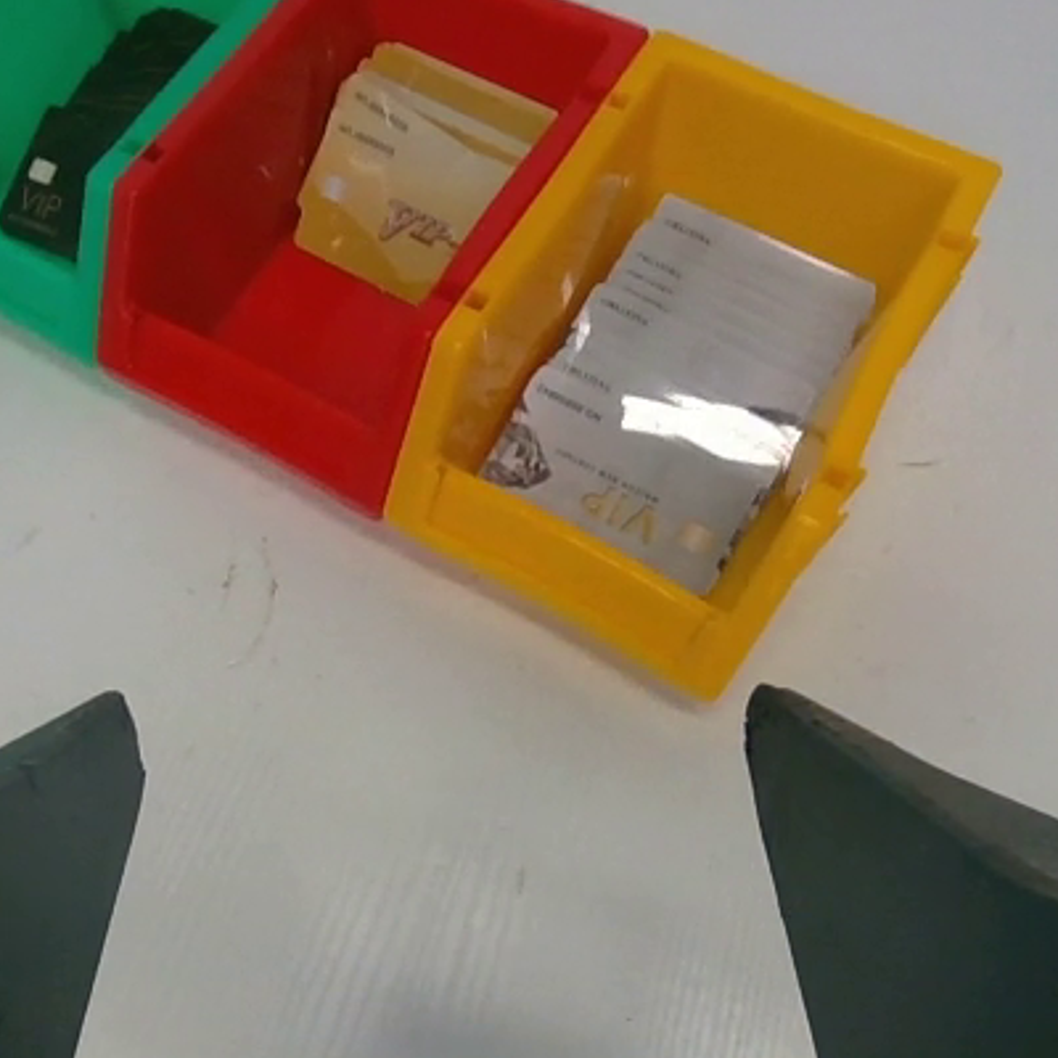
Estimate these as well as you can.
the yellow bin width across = 5 inches.
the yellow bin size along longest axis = 7 inches.
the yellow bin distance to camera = 13 inches.
